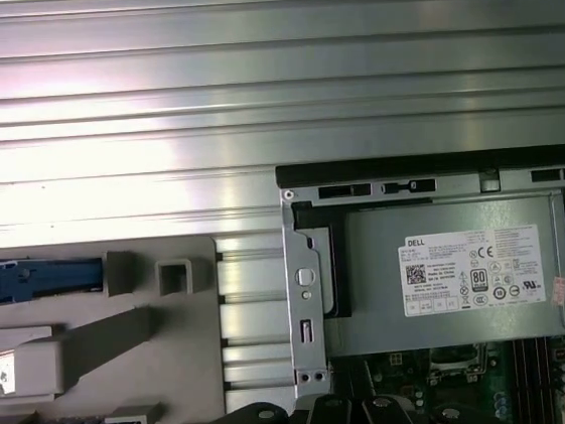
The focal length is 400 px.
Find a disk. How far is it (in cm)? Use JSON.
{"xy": [50, 279], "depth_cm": 26.4}
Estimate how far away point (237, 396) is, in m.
0.364
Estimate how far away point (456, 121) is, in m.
0.380
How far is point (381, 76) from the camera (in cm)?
38.1
